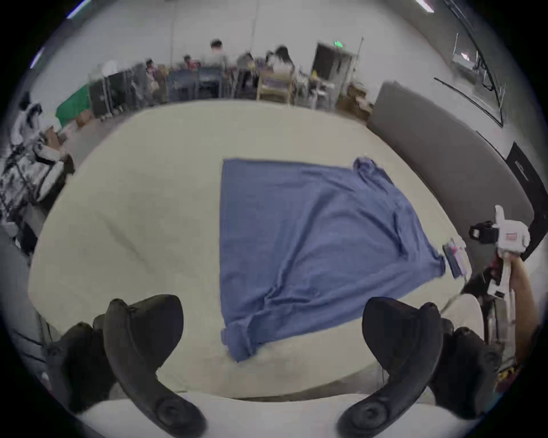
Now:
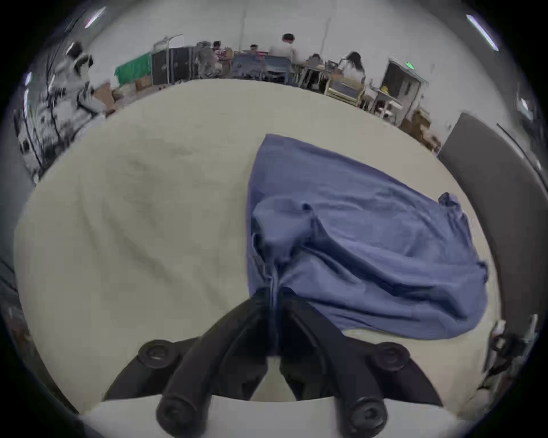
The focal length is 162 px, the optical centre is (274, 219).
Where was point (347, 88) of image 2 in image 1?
[278, 83]
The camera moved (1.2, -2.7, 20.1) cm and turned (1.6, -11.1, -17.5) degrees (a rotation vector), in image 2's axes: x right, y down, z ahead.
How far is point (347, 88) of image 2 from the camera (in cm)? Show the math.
Match in image 1: (278, 83)
Lens distortion: too large to triangulate
Estimated depth: about 171.3 cm
